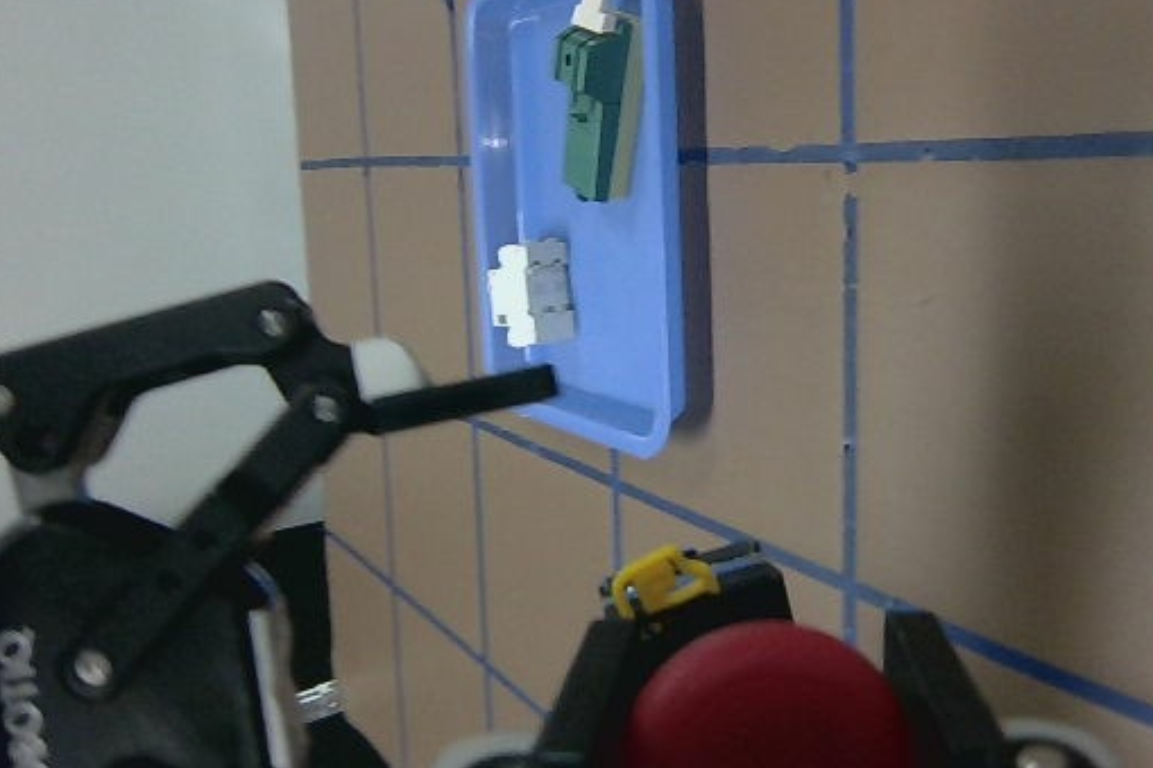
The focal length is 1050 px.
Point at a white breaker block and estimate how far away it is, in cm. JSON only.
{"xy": [531, 302], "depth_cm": 76.2}
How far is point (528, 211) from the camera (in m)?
0.804
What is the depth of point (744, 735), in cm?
12.8
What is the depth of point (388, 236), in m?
1.043
